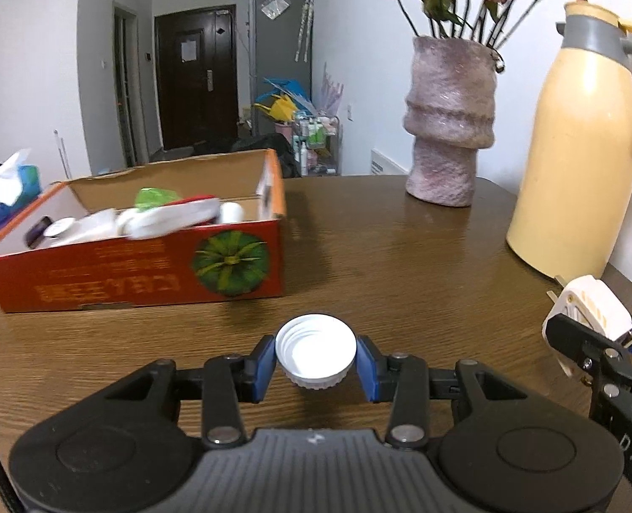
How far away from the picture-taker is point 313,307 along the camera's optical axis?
0.239m

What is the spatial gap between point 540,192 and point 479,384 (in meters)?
0.270

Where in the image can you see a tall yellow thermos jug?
[580,153]

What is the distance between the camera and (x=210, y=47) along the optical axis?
3392 mm

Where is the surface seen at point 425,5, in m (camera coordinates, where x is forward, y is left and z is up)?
(0.271, -0.130, 0.304)

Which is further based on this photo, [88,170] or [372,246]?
[88,170]

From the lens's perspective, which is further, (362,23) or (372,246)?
(362,23)

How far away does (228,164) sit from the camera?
1.287ft

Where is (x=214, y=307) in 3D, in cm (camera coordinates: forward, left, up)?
(23.6, 8.0, -4.0)

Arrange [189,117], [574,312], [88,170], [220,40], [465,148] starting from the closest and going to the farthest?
[574,312]
[465,148]
[88,170]
[220,40]
[189,117]

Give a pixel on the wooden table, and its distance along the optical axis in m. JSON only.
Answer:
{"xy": [424, 271], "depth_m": 0.281}

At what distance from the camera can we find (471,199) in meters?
0.422

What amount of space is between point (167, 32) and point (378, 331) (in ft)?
15.449

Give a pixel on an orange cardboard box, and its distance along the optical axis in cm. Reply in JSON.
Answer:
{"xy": [142, 267], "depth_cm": 20.8}

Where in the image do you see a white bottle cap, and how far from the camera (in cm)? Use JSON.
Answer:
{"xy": [315, 355], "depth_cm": 14.4}

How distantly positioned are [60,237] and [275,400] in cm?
27.9

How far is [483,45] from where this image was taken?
0.930ft

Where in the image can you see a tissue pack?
[7, 191]

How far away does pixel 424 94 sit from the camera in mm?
353

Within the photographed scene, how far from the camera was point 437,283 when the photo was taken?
0.266 m

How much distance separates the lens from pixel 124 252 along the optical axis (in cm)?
19.9

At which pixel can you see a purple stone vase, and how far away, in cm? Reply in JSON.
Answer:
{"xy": [449, 128], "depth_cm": 34.8}

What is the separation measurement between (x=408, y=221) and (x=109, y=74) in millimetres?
3313
